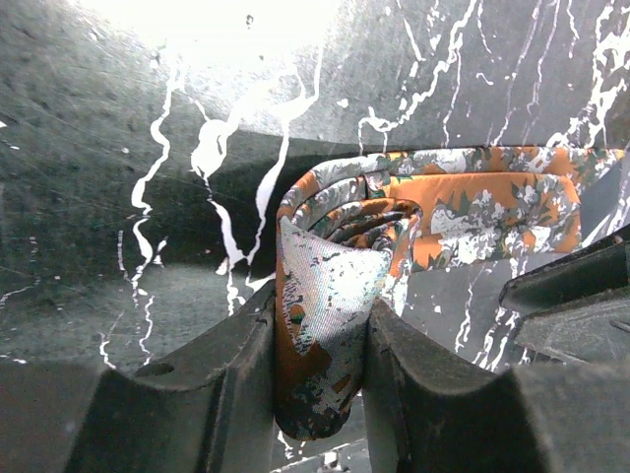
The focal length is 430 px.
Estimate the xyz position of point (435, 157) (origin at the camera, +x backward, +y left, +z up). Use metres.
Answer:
(-0.206, -0.059, 0.039)

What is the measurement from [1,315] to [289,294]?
0.102 meters

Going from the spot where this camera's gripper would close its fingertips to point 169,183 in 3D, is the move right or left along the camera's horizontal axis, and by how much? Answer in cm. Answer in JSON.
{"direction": "left", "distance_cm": 5.2}

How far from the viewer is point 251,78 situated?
0.151 metres

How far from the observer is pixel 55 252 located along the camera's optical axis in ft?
0.462

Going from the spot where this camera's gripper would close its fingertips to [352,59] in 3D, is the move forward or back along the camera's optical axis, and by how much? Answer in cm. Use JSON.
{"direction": "forward", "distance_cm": 1.9}

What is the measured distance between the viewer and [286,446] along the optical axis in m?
0.245

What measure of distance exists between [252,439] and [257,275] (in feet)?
0.347

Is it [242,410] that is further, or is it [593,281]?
[593,281]

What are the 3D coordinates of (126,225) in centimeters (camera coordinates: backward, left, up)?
(-14.9, 6.5, 0.4)

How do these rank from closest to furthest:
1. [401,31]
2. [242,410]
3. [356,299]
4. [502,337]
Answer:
[242,410] → [356,299] → [401,31] → [502,337]

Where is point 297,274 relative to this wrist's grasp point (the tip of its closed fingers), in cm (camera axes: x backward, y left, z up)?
(4.5, 0.5, 1.0)

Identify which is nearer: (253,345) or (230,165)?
(253,345)

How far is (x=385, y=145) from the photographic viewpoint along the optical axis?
0.635ft

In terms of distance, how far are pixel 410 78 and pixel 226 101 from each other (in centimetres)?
8.4

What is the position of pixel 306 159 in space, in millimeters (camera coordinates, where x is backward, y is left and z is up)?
(-175, 3, 32)

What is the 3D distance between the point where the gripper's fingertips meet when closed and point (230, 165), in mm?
57

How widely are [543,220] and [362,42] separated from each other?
6.71 inches

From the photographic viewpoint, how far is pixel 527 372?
0.033 m

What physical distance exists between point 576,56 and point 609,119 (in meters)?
0.073

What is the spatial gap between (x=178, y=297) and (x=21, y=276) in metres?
0.053

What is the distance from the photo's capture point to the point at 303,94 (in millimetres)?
163

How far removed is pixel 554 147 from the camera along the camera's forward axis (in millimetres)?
262

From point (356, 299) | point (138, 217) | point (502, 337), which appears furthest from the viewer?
point (502, 337)

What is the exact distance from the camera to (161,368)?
0.074m

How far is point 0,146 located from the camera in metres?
0.122

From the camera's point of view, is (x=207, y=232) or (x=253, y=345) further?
(x=207, y=232)
